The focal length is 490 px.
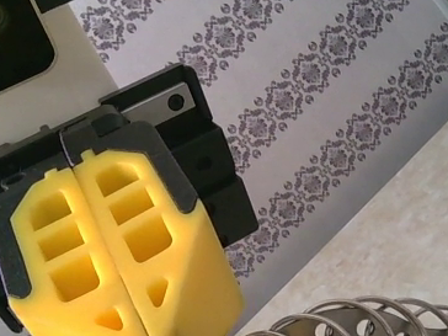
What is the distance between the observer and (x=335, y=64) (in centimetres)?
78.8

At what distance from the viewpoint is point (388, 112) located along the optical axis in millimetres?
814

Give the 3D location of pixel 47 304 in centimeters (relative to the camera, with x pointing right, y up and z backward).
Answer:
(-3.9, -3.0, -10.5)

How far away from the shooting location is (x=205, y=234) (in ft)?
0.375

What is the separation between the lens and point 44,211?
0.127 metres

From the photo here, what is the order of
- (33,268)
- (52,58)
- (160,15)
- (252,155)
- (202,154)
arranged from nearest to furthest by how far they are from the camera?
(33,268), (52,58), (202,154), (160,15), (252,155)

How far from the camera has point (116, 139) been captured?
0.140 metres

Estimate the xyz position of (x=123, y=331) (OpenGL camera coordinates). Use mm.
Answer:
(-21, -34, -98)

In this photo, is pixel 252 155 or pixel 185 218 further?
pixel 252 155

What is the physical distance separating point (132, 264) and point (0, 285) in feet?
0.246

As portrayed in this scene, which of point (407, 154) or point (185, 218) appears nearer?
point (185, 218)

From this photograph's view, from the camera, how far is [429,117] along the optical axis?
2.709 feet

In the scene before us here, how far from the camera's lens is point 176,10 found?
0.736 m

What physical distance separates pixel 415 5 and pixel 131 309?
816 millimetres

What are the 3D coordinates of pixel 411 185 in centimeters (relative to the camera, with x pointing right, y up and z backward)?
(27.5, -2.6, -71.4)

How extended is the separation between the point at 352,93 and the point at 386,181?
15.8cm

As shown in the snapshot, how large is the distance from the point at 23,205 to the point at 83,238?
0.070 ft

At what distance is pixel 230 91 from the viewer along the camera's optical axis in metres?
0.767

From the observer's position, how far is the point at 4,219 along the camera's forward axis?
124 mm

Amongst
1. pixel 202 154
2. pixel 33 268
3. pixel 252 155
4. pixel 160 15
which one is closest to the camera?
pixel 33 268

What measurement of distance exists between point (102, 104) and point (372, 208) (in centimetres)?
65.3

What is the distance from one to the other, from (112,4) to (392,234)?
20.25 inches

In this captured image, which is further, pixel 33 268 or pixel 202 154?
pixel 202 154
